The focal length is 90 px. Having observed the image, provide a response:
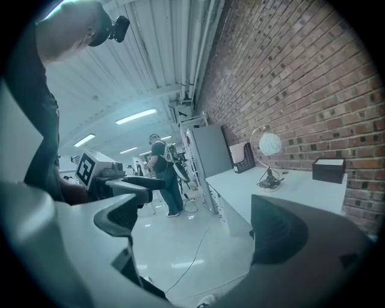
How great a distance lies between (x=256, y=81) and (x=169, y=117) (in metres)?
3.380

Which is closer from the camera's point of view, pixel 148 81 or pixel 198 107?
pixel 148 81

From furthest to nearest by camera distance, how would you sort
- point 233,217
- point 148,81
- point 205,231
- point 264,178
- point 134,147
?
point 134,147 > point 148,81 > point 205,231 > point 233,217 > point 264,178

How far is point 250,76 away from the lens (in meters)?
0.623

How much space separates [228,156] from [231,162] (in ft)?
0.343

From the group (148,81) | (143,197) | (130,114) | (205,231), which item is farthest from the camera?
(130,114)

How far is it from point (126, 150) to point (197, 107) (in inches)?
139.58

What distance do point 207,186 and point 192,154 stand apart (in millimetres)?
675

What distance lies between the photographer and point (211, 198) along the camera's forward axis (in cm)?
135.5

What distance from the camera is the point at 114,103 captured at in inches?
66.81

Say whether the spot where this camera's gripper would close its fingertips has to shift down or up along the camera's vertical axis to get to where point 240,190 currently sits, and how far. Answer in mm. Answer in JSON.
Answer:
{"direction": "down", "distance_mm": 222}

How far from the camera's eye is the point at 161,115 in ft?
10.374

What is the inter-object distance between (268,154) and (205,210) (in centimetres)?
157.4

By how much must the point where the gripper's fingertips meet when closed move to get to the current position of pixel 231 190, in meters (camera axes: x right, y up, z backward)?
(0.318, -0.237, -0.561)

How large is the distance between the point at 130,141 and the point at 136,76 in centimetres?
304.2

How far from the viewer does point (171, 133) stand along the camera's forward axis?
3.818m

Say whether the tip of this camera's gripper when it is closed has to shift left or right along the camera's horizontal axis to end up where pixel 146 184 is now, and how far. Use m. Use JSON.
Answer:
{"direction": "left", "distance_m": 0.114}

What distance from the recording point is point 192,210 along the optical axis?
5.414ft

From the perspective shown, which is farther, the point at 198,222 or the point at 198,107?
the point at 198,107

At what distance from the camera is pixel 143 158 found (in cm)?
372.2

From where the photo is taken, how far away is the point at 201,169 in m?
1.385

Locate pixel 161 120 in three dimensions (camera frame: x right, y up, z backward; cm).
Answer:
(-128.4, 137.5, -356.8)

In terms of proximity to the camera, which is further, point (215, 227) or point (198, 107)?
point (198, 107)

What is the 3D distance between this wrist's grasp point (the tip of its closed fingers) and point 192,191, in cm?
277.8

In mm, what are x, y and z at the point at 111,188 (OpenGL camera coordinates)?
(-139, -59, -121)

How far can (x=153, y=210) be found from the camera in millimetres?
1852

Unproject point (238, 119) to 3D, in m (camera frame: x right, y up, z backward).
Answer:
(0.589, 0.442, -1.065)
